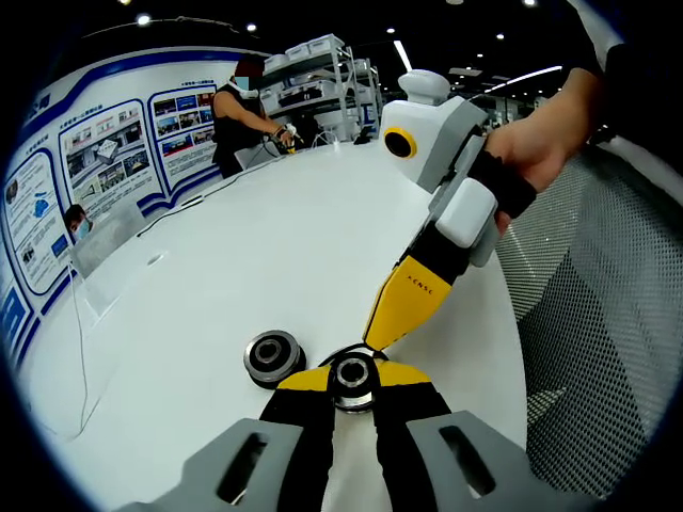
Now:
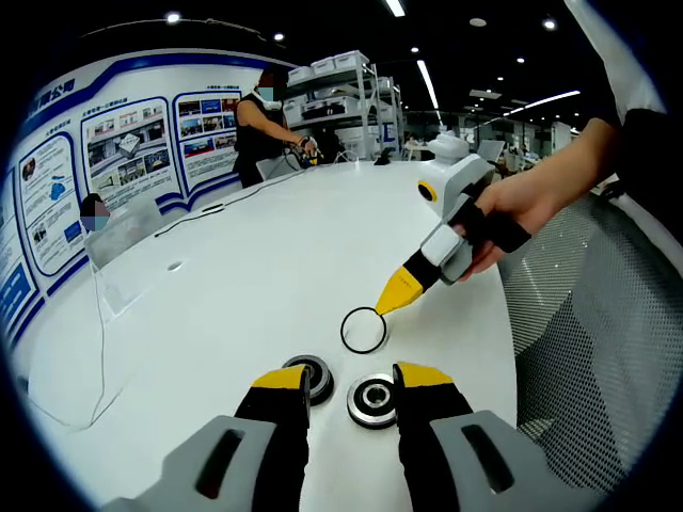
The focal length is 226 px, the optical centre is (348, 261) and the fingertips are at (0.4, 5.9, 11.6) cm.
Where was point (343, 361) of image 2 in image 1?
[318, 339]
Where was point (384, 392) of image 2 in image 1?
[362, 368]
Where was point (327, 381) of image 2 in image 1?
[296, 358]
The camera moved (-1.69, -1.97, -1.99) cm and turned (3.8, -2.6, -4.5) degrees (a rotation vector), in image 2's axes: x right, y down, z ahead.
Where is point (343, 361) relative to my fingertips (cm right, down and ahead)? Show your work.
Same point in image 1: (318, 339)
Lens distortion: small
Corrected for the turn = (318, 339) rotated by (-3.8, 2.6, 4.5) degrees = (321, 353)
Shift in x = 321 - 343 = -22 px
Pixels from centre = 321 - 348 = -27 px
Depth = (focal length × move right - pixels from centre × move ahead) / shift = (226 × (-1.69) - (-27) × (-1.99)) / (-22) = (-381.94 - 53.73) / (-22) = -435.67 / (-22) = 19.8 cm
Right of the camera ≈ -0.5 cm
Down from the camera ≈ 9.3 cm
From the fingertips = (right, down, depth) - fingertips = (-0.5, 9.3, 19.8) - (0.4, 5.9, 11.6) = (-0.9, 3.4, 8.2) cm
Would the fingertips close on that exact spot? no
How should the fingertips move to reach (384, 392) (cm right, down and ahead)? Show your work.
Same point in image 1: (362, 368)
Lens distortion: too large to triangulate
Estimated depth ≈ 13.9 cm
Right of the camera ≈ 2.5 cm
Down from the camera ≈ 9.2 cm
From the fingertips = (right, down, depth) - fingertips = (2.5, 9.2, 13.9) - (0.4, 5.9, 11.6) = (2.1, 3.3, 2.3) cm
Would the fingertips close on that exact spot? no
